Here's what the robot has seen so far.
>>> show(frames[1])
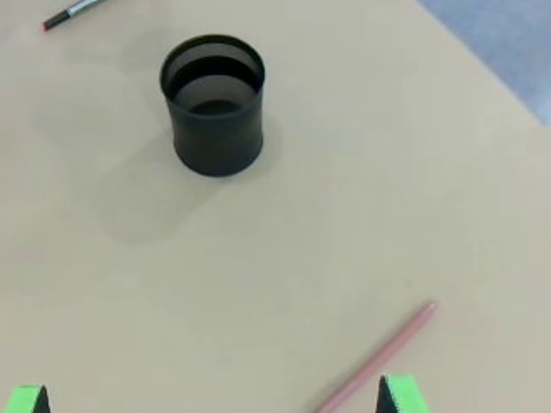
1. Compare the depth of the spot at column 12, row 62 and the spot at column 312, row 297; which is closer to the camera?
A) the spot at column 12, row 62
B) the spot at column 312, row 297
B)
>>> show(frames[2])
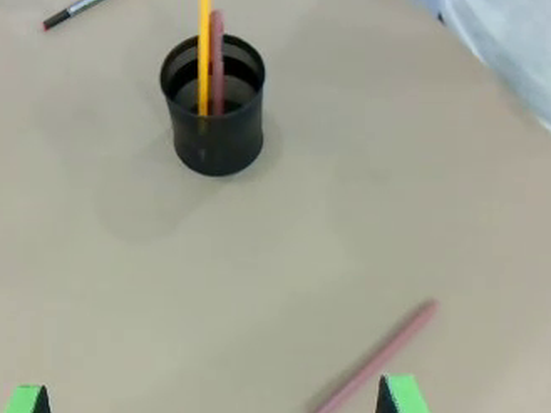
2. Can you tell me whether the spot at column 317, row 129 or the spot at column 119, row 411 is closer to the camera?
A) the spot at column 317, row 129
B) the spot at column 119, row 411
B)
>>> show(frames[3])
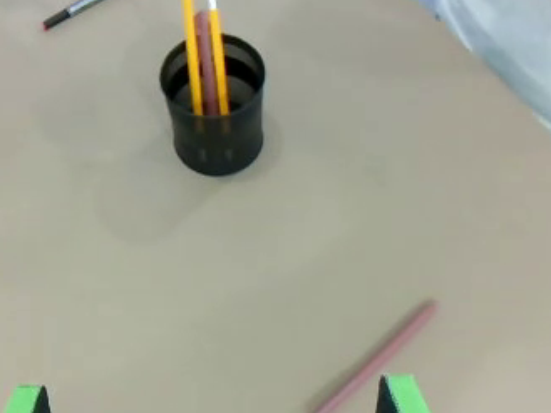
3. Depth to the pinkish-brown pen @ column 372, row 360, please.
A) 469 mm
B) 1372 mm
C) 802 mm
A)
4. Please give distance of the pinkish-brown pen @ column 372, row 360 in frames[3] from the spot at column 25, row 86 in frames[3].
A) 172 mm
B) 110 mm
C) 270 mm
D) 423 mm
D)
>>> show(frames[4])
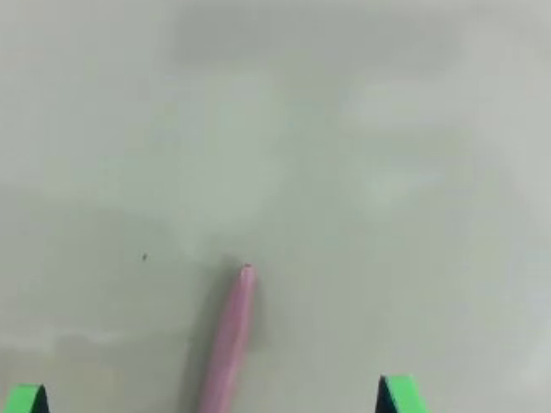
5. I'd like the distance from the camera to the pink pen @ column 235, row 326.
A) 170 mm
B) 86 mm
A)
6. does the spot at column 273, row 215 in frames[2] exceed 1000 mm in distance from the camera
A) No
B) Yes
A)
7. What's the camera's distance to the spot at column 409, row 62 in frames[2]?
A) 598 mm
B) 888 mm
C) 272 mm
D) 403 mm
A)
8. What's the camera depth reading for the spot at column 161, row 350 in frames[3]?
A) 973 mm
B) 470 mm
B)
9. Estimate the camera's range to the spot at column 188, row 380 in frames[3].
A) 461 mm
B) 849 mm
A)
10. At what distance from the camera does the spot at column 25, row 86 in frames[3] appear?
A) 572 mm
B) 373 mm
A)
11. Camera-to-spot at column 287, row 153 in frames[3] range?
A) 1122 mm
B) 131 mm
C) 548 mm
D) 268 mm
C)
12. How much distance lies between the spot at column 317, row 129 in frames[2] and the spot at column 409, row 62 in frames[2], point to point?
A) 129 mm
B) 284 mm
A)
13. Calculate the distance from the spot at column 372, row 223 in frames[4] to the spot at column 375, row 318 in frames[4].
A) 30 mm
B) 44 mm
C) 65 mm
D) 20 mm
A)
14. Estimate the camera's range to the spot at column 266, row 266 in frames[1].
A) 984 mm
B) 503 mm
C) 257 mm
B)
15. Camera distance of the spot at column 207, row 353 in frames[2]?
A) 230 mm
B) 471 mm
B)
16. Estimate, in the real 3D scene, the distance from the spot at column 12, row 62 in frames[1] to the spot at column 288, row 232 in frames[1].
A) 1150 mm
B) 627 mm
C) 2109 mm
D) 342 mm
D)
